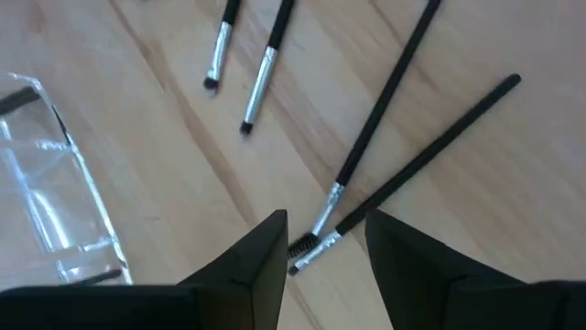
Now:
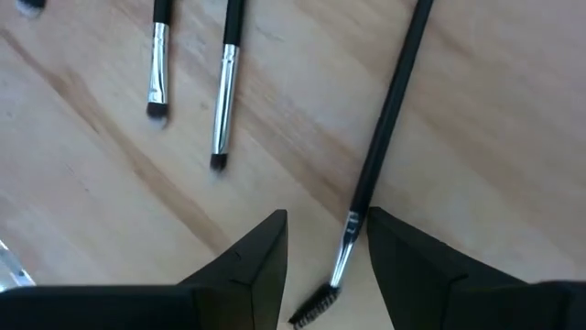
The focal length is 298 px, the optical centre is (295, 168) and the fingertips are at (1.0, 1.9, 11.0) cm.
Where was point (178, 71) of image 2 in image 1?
[232, 58]
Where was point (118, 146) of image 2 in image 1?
[180, 104]
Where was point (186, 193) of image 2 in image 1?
[219, 146]
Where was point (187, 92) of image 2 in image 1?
[235, 74]
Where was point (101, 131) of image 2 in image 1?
[167, 90]
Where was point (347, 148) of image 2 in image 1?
[339, 138]
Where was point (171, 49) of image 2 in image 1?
[230, 42]
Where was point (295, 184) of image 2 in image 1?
[296, 155]
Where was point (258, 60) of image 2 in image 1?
[289, 62]
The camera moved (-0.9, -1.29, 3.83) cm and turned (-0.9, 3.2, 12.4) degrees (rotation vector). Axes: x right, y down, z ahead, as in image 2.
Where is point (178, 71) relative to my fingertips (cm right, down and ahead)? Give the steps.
In image 1: (232, 58)
Lens distortion: small
Without the rotation = (232, 58) rotated by (0.9, -3.2, -12.4) degrees = (191, 69)
Disparity in x = 191 − 178 = 13 px
Pixels from centre = 191 − 295 = -104 px
Depth = (focal length × move right − pixels from centre × move ahead) ÷ disparity = (298 × (-0.9) − (-104) × 3.83) ÷ 13 = (-268.2 − (-398.32)) ÷ 13 = 130.12 ÷ 13 = 10.0 cm
Right of the camera = (x − centre x) × depth ÷ focal length = (178 − 295) × 10.0 ÷ 298 = -3.9 cm
Down from the camera = (y − centre y) × depth ÷ focal length = (71 − 168) × 10.0 ÷ 298 = -3.3 cm
Offset = (right, down, depth) − fingertips = (-3.9, -3.3, 10.0) − (1.0, 1.9, 11.0) = (-4.9, -5.2, -1.0) cm
Would closing now pinch that exact spot? no
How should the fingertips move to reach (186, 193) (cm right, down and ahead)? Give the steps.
In image 1: (219, 146)
Lens distortion: small
Without the rotation = (219, 146) rotated by (0.9, -3.2, -12.4) degrees = (198, 160)
Disparity in y = 160 − 193 = -33 px
Pixels from centre = 160 − 168 = -8 px
Depth = (focal length × move down − pixels from centre × move ahead) ÷ disparity = (298 × (-1.29) − (-8) × 3.83) ÷ (-33) = (-384.42 − (-30.64)) ÷ (-33) = -353.78 ÷ (-33) = 10.7 cm
Right of the camera = (x − centre x) × depth ÷ focal length = (186 − 295) × 10.7 ÷ 298 = -3.9 cm
Down from the camera = (y − centre y) × depth ÷ focal length = (193 − 168) × 10.7 ÷ 298 = 0.9 cm
Offset = (right, down, depth) − fingertips = (-3.9, 0.9, 10.7) − (1.0, 1.9, 11.0) = (-4.9, -1.0, -0.3) cm
Would closing now pinch that exact spot? maybe
